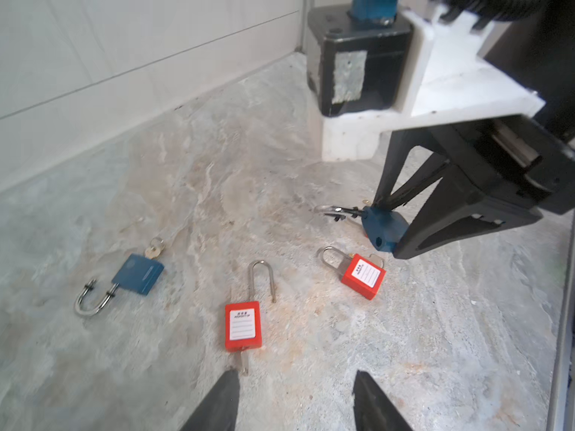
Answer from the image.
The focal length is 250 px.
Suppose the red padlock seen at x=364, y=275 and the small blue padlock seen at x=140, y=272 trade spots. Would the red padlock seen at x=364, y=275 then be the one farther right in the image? No
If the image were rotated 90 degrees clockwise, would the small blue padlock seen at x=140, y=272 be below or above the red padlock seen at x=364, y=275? Above
